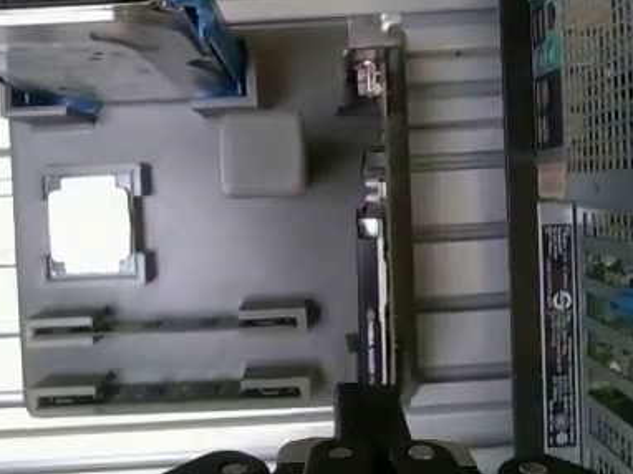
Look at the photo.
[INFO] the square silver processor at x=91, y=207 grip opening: 4.6 centimetres
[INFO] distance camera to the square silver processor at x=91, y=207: 34.0 centimetres
